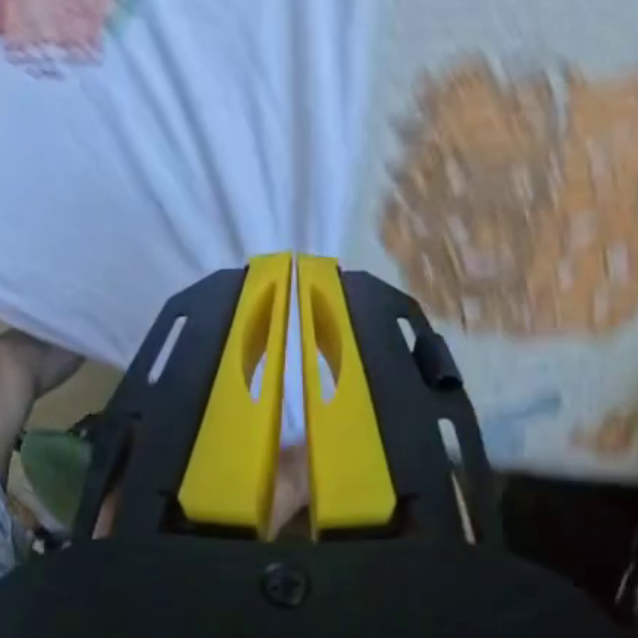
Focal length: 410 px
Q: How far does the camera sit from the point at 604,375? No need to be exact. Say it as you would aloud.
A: Twenty-five centimetres.
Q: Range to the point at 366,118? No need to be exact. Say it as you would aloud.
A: Twenty-two centimetres.
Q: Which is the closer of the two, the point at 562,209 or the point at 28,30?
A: The point at 562,209.
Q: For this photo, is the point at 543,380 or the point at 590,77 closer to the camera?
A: The point at 590,77.
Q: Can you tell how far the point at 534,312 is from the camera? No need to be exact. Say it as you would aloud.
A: Twenty-four centimetres.
